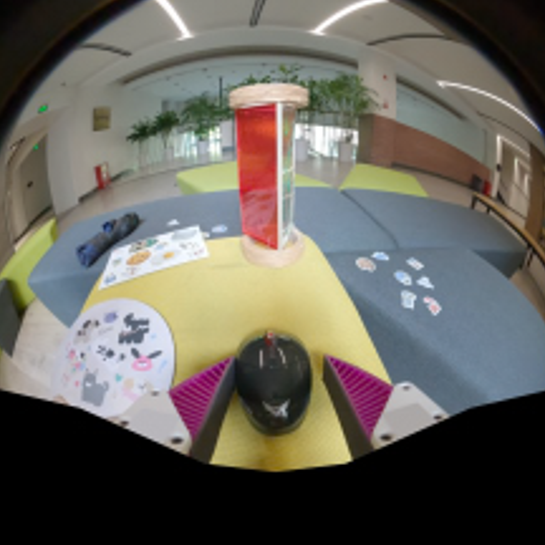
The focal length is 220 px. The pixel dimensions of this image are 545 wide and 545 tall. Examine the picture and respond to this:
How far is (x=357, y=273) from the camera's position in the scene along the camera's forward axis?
393 mm

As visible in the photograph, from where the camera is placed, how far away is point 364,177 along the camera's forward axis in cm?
105.2

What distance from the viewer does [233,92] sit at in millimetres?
198

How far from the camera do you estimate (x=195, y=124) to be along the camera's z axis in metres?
4.57

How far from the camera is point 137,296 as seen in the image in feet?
0.92

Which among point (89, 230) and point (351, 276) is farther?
point (89, 230)

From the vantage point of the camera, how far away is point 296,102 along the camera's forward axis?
201mm

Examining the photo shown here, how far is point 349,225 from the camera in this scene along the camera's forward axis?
1.866 ft

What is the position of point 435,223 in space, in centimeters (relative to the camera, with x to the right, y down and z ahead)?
(58.9, -17.8, 62.3)

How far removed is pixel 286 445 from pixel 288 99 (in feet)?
1.13

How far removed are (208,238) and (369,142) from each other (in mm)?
4898

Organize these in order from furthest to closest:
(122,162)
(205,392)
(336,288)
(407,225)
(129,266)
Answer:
(122,162), (407,225), (129,266), (336,288), (205,392)

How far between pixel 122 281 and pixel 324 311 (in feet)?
1.05

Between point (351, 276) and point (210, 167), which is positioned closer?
point (351, 276)

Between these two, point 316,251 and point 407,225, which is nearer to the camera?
point 316,251

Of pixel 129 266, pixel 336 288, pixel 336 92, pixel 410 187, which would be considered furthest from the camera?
pixel 336 92

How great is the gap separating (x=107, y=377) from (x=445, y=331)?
48.2 cm

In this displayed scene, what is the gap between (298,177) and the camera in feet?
3.21

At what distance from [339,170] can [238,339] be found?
349.9cm

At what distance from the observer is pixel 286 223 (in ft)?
1.03

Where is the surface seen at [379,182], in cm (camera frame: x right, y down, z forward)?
(55.8, -46.8, 98.8)

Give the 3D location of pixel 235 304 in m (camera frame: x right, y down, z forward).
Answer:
(-0.046, 0.039, 0.273)

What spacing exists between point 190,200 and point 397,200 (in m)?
0.83
